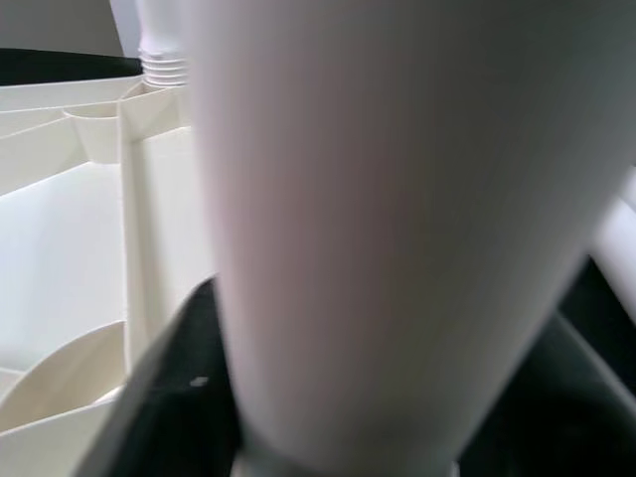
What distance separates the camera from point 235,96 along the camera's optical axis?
0.163ft

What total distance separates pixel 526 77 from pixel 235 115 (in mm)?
34

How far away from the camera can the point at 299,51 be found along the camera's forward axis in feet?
0.14

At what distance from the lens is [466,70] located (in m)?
0.04

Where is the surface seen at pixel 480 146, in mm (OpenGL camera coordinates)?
(18, 10, -45)

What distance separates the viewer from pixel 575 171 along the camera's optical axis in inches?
1.96

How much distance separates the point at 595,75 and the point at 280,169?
0.04 meters

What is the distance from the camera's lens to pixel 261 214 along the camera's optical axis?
54mm

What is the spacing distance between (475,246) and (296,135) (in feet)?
0.09

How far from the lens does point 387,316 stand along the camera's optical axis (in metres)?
0.06

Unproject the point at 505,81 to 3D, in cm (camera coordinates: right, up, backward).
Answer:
(2.0, 1.6, -4.2)

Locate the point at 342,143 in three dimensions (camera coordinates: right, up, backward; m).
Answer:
(0.003, 0.010, -0.047)

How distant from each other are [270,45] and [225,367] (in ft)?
0.15

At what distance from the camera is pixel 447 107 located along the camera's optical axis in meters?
0.04

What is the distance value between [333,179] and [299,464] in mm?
44

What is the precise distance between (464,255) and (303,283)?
22mm

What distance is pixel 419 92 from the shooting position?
1.70 inches

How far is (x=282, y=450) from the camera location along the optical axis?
2.41 inches
